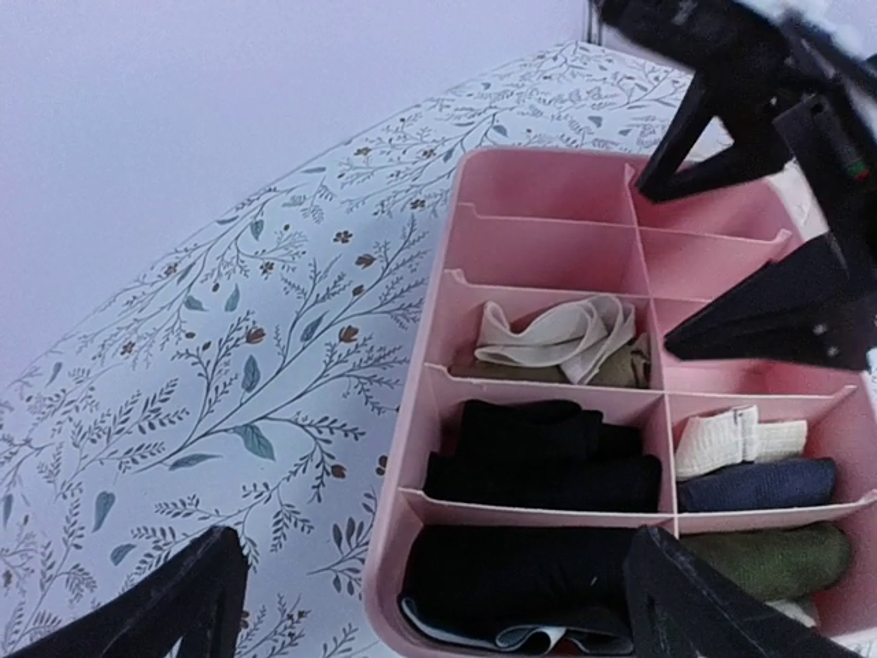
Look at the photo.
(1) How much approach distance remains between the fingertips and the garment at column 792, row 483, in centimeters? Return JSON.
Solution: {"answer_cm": 6.0}
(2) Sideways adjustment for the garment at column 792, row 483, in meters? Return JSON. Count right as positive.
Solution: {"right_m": 0.173}
